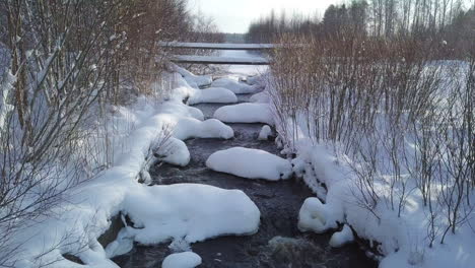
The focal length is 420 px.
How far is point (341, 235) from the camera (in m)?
4.574
